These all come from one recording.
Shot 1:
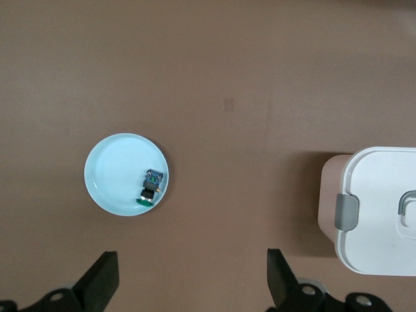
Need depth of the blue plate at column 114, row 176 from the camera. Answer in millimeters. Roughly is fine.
The depth of the blue plate at column 114, row 176 is 570 mm.

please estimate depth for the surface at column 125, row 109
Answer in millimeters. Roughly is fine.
The surface at column 125, row 109 has a depth from the camera of 561 mm.

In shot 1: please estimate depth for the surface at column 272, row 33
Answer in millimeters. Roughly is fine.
The image puts the surface at column 272, row 33 at a depth of 561 mm.

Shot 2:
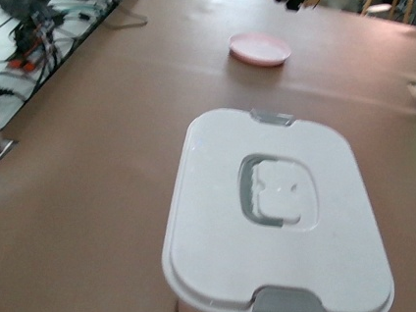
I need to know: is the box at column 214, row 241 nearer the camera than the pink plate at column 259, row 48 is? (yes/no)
yes

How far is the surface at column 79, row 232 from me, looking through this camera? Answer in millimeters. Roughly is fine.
Relative to the camera, the surface at column 79, row 232 sits at a depth of 556 mm.

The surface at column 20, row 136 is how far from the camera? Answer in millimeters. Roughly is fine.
The image puts the surface at column 20, row 136 at a depth of 701 mm.

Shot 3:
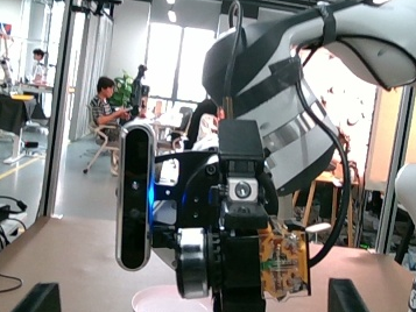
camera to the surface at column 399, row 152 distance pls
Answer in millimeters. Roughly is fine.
The depth of the surface at column 399, row 152 is 1646 mm.

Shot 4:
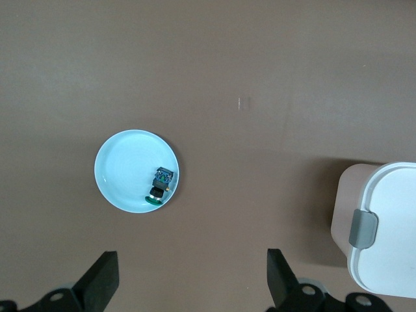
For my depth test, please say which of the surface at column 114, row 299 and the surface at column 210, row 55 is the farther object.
Given the surface at column 114, row 299 and the surface at column 210, row 55, the farther one from the lens is the surface at column 114, row 299.

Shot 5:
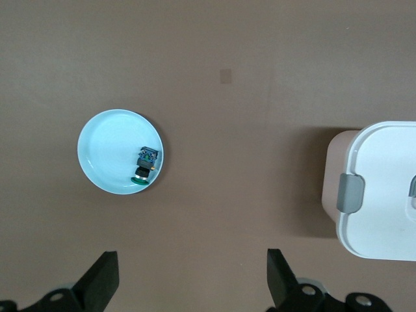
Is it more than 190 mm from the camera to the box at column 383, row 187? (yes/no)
yes

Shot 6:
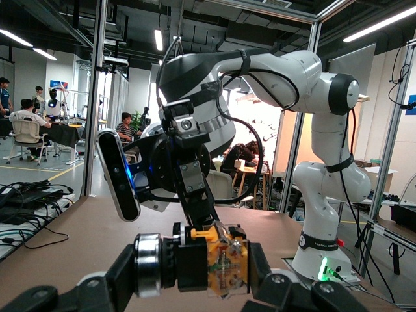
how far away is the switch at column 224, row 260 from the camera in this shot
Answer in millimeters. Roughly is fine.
In camera coordinates, the switch at column 224, row 260 has a depth of 140 mm.

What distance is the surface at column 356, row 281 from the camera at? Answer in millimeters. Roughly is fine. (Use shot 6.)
From where the picture was taken, the surface at column 356, row 281 is about 873 mm away.

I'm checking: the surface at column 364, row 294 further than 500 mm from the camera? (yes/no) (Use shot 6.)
yes

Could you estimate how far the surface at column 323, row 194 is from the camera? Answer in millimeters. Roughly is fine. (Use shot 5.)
The depth of the surface at column 323, row 194 is 539 mm.

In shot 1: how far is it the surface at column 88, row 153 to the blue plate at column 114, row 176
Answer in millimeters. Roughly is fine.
A straight line from the surface at column 88, row 153 to the blue plate at column 114, row 176 would be 78 mm long.

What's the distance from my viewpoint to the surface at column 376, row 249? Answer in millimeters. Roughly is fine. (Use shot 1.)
The surface at column 376, row 249 is at a depth of 449 mm.

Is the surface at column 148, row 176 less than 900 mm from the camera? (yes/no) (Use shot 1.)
yes

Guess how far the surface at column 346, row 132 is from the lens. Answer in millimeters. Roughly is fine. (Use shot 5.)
The depth of the surface at column 346, row 132 is 499 mm.

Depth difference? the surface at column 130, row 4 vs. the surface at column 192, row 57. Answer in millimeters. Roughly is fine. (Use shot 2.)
Depth-wise, the surface at column 130, row 4 exceeds the surface at column 192, row 57 by 245 mm.

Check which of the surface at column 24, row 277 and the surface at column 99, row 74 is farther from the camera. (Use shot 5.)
Of the surface at column 24, row 277 and the surface at column 99, row 74, the one with the larger depth is the surface at column 24, row 277.

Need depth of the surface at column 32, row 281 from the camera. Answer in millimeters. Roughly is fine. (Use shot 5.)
The surface at column 32, row 281 lies at roughly 616 mm from the camera.

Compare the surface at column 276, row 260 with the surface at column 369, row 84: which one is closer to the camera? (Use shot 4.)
Checking the surface at column 276, row 260 against the surface at column 369, row 84, the one with less depth is the surface at column 276, row 260.

